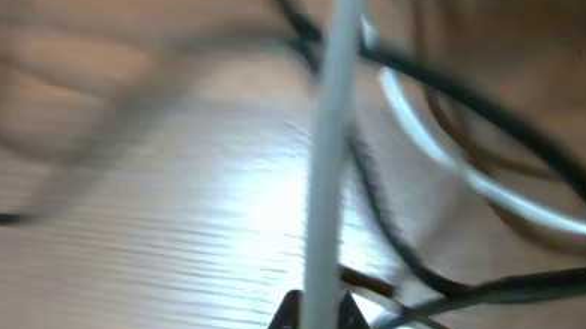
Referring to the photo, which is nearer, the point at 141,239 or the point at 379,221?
the point at 379,221

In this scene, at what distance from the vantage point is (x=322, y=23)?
14.2cm

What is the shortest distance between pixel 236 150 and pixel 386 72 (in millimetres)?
55

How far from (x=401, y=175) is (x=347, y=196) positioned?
0.062 ft

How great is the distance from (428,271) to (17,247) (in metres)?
0.16

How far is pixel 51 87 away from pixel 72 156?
0.03m

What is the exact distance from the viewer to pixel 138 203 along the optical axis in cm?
18.0

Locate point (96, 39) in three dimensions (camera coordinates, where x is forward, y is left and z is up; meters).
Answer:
(0.161, 0.065, 0.041)

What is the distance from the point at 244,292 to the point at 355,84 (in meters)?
0.09

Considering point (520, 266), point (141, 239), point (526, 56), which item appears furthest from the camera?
point (141, 239)

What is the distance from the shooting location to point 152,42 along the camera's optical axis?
0.16 meters

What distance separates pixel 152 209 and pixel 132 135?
28 millimetres

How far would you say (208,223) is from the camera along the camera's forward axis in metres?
0.18

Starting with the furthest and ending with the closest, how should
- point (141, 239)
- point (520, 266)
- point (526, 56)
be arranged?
1. point (141, 239)
2. point (520, 266)
3. point (526, 56)

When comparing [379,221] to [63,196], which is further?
[63,196]

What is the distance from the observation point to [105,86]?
16.7 centimetres

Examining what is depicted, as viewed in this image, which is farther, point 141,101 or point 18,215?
point 18,215

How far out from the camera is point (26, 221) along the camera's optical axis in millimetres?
196

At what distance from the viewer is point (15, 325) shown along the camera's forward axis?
0.22 metres

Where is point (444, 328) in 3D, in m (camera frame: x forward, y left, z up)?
(0.166, -0.052, -0.056)

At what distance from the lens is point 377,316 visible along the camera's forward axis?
0.17m

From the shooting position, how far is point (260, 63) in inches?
5.93

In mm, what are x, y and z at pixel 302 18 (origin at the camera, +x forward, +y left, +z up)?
(143, -3, 43)
